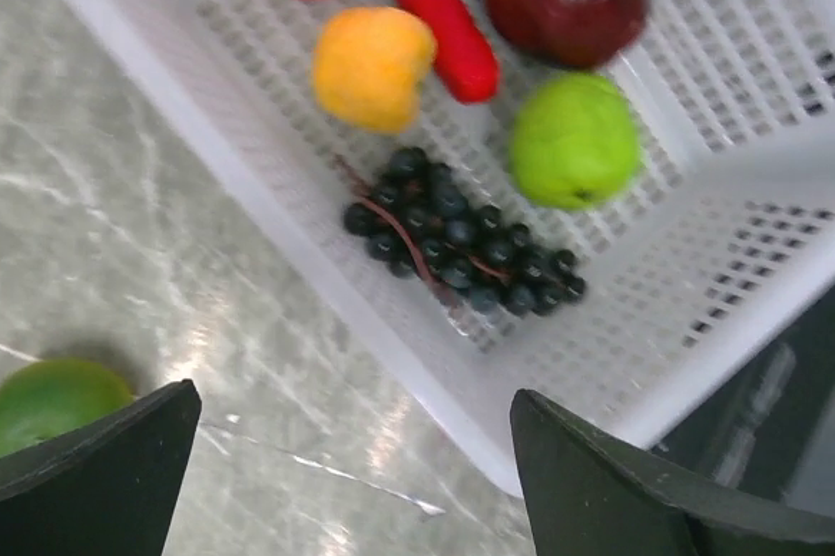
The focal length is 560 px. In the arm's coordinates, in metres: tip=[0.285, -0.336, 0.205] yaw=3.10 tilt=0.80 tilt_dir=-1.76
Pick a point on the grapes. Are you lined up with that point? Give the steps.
Grapes: pixel (463, 248)
Going straight down, the gripper lands at: (320, 331)
Gap right in the image ~ 0.075 m
Gap up in the image ~ 0.049 m
Image right, in the arm's axes = (cos(yaw), sin(yaw)) = (cos(3.10), sin(3.10)) = (-0.999, 0.042)
Image up, in the arm's axes = (-sin(yaw), cos(yaw)) = (-0.042, -0.999)
Move = gap right * image right + gap up * image up = 0.075 * (-0.999, 0.042) + 0.049 * (-0.042, -0.999) = (-0.077, -0.046) m
Goal = tip + move = (0.285, -0.336) + (-0.077, -0.046) = (0.208, -0.382) m
Distance to move = sqrt((-0.077)**2 + (-0.046)**2) = 0.090 m
Lined up (within 0.02 m)? 0.090 >= 0.02, so no
